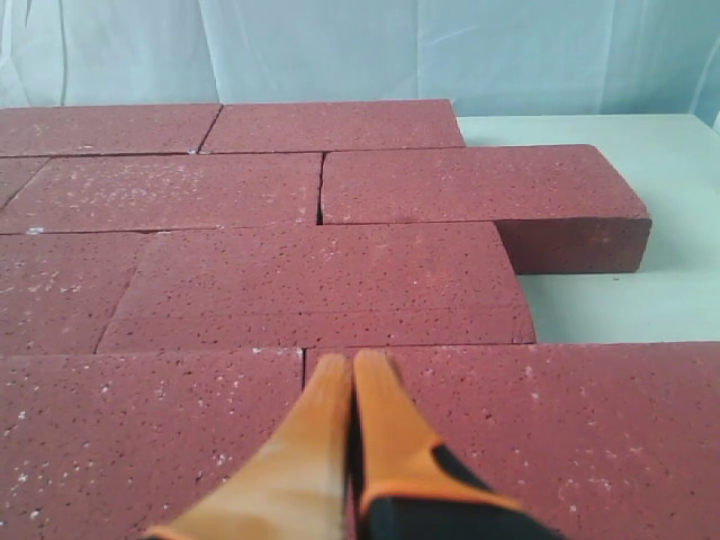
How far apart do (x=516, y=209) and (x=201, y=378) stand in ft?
0.817

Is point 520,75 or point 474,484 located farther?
point 520,75

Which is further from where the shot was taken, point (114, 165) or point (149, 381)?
point (114, 165)

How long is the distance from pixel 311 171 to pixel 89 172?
0.185 m

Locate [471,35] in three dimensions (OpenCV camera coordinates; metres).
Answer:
(0.132, -0.246, 0.649)

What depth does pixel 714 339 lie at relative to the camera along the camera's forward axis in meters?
0.366

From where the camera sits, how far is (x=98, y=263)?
0.364 m

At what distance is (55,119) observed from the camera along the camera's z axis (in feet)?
1.838

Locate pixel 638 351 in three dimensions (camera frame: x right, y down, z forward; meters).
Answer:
(0.145, 0.054, 0.290)

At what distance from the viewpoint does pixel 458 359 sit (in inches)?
11.31

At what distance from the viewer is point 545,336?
1.216 ft

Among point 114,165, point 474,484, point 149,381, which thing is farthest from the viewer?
point 114,165

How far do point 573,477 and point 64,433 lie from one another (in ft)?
0.740

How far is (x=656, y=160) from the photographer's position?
573mm

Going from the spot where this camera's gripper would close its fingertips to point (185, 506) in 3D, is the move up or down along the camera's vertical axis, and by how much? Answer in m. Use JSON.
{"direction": "down", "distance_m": 0.074}

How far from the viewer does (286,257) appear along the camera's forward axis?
36.4 cm

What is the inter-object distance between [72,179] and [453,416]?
36.7 cm

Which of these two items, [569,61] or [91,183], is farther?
[569,61]

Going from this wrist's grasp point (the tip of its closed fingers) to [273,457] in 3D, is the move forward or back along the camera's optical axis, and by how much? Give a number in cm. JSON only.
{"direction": "back", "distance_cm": 4.3}

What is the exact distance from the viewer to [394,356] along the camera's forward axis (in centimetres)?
29.1

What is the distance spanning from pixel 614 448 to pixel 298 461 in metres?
0.217

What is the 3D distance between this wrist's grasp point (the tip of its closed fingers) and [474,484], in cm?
5.1

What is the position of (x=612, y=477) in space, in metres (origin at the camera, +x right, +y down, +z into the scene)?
(0.106, 0.097, 0.235)

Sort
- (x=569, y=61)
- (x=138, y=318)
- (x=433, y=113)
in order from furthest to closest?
1. (x=569, y=61)
2. (x=433, y=113)
3. (x=138, y=318)

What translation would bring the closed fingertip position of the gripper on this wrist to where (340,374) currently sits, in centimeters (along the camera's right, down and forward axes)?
(-0.3, -0.8, -1.7)

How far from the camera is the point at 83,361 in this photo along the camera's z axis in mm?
291

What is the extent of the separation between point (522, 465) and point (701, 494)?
2.78 inches
